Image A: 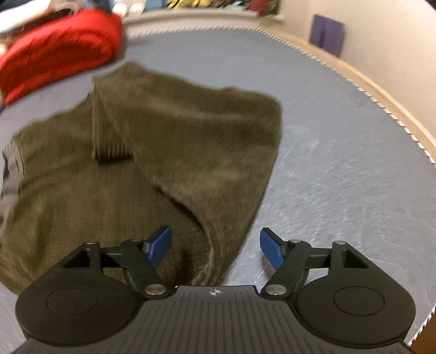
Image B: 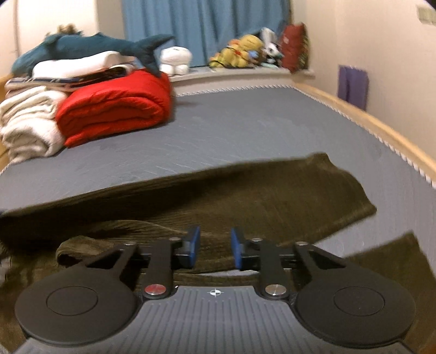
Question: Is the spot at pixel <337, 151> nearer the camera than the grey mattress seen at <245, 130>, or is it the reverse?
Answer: The spot at pixel <337, 151>

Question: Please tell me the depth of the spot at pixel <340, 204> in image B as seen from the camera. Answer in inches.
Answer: About 15 inches

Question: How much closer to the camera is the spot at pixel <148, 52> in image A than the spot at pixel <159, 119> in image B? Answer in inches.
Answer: 8 inches

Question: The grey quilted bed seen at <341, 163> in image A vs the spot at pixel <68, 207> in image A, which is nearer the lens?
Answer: The spot at pixel <68, 207> in image A

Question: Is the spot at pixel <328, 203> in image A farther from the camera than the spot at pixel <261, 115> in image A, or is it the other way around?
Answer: The spot at pixel <261, 115> in image A

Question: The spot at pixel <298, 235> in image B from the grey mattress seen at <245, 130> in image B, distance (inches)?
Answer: About 20 inches

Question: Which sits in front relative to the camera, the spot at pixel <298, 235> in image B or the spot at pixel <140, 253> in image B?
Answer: The spot at pixel <140, 253> in image B

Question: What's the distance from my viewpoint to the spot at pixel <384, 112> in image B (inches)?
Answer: About 34 inches

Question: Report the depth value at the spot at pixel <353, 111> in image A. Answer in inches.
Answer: About 17 inches

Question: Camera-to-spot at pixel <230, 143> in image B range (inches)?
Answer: About 26 inches

